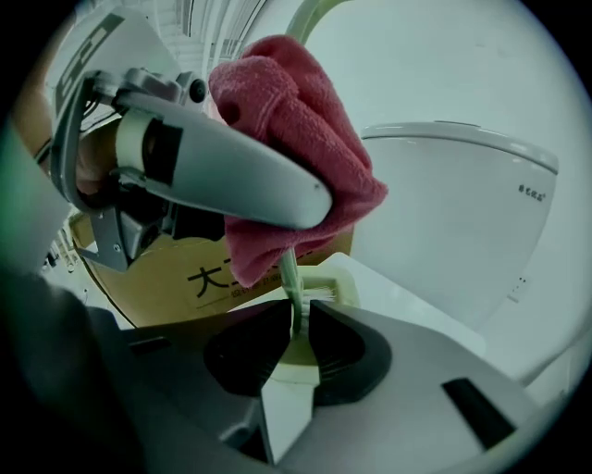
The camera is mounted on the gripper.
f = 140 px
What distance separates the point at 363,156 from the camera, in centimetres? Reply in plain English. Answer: 7 centimeters or so.
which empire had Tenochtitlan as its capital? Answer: the Aztec Empire
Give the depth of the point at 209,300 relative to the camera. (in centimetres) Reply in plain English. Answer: Approximately 31 centimeters.
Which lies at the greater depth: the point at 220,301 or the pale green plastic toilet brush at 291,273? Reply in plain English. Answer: That would be the point at 220,301.
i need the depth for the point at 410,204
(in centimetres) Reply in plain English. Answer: About 21 centimeters from the camera.
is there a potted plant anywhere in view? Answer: No, there's no potted plant in view.
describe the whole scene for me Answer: A gripper at the bottom holds a pale green brush while a second gray gripper presses a reddish-pink cloth around its handle. Behind them are a cardboard box with dark printed characters and a large white fixture against a pale wall.
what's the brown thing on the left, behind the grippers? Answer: a cardboard box
